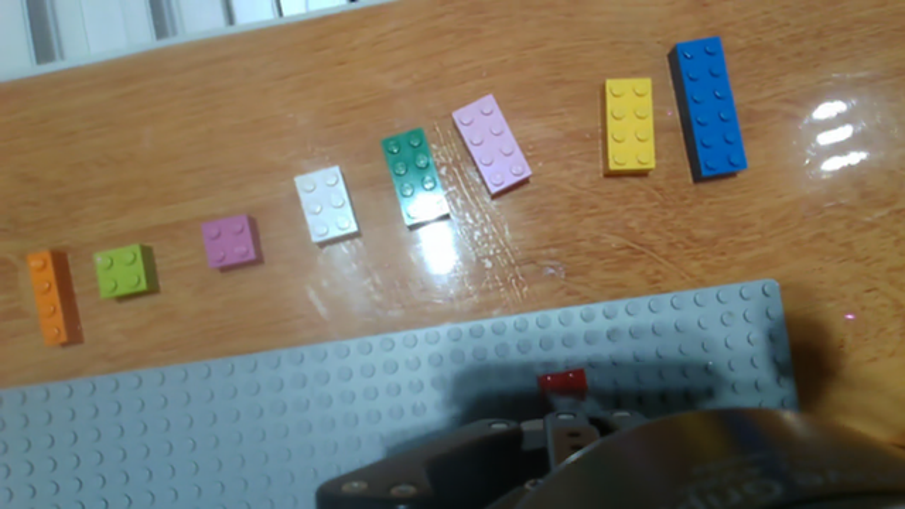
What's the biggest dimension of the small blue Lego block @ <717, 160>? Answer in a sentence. The actual length of the small blue Lego block @ <717, 160> is close to 49 mm.
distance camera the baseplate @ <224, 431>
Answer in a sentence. The baseplate @ <224, 431> sits 222 mm from the camera.
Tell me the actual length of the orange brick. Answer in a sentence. Measured along its longest side, the orange brick is about 32 mm.
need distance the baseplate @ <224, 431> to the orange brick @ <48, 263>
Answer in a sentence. The straight-line distance between the baseplate @ <224, 431> and the orange brick @ <48, 263> is 83 mm.
